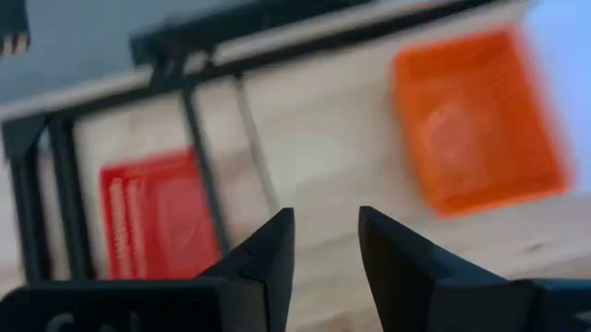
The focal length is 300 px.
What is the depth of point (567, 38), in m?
0.267
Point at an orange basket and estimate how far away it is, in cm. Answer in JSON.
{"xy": [468, 102], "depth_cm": 31.8}
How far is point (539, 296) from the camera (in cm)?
3.5
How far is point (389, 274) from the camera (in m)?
0.079
